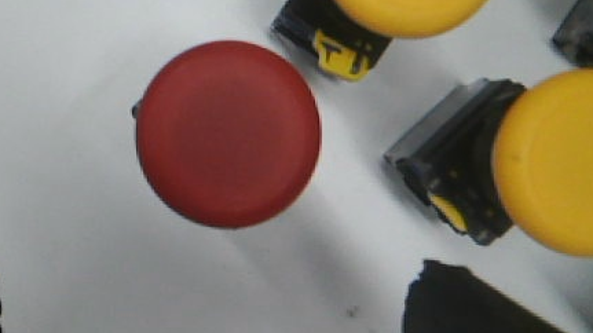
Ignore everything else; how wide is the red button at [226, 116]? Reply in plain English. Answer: Measured across, the red button at [226, 116] comes to 3.7cm.
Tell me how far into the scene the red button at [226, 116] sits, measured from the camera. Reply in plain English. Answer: Relative to the camera, the red button at [226, 116] sits at a depth of 13.6cm.
